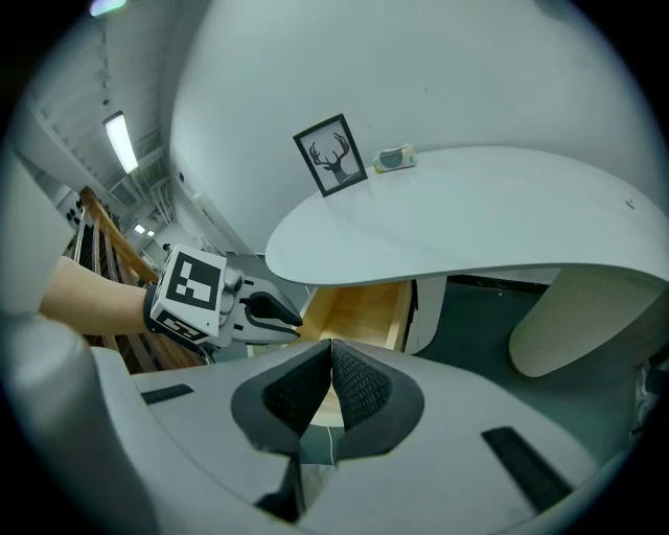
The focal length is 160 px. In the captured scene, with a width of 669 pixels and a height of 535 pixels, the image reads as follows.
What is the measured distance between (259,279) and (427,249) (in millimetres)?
238

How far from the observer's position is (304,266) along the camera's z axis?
0.255 metres

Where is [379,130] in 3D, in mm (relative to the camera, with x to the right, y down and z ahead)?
(175, -525, 492)

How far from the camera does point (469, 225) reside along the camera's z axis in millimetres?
168

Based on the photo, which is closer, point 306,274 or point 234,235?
point 306,274

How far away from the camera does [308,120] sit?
1.897ft

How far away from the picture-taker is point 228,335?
0.158m

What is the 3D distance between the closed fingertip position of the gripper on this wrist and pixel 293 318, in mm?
150

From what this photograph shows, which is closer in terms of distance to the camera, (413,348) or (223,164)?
(413,348)

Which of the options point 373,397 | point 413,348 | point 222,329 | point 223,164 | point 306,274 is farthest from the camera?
point 223,164

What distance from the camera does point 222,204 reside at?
172.2cm

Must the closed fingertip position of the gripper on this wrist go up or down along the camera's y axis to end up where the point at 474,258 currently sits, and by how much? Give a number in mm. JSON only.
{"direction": "up", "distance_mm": 60}

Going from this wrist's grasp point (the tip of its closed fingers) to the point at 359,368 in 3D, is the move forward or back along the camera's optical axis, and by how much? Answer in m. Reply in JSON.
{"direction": "back", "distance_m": 0.029}

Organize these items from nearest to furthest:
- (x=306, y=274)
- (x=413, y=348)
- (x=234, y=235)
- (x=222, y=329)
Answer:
(x=222, y=329)
(x=306, y=274)
(x=413, y=348)
(x=234, y=235)

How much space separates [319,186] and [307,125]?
446 mm

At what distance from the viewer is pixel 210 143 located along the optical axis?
964 mm

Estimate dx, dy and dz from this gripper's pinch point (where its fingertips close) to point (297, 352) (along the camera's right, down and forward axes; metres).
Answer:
(-0.015, -0.001, -0.021)

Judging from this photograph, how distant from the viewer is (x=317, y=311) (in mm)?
396

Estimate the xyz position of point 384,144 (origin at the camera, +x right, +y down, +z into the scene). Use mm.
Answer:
(197, -482, 529)

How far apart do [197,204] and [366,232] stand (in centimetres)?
346.0

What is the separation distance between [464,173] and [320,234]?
1.133ft

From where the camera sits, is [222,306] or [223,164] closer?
[222,306]

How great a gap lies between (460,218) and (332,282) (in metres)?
0.199

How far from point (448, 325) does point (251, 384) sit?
38.61 inches

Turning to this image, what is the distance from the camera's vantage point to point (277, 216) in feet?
4.323

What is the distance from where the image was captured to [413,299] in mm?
358

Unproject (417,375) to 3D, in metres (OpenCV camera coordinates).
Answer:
(0.039, 0.052, 0.061)
